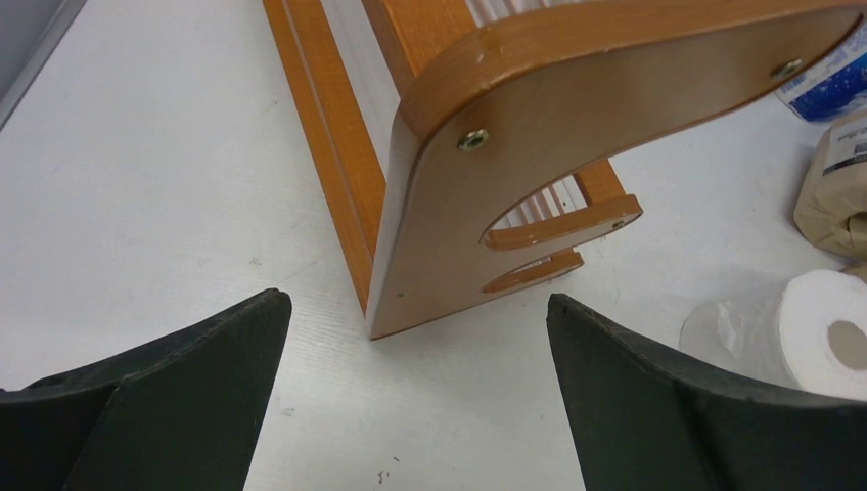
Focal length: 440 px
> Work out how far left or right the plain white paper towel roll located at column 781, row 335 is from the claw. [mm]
The left-right offset of the plain white paper towel roll located at column 781, row 335 with respect to the end effector is 246mm to the right.
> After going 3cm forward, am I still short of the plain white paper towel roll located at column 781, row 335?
yes
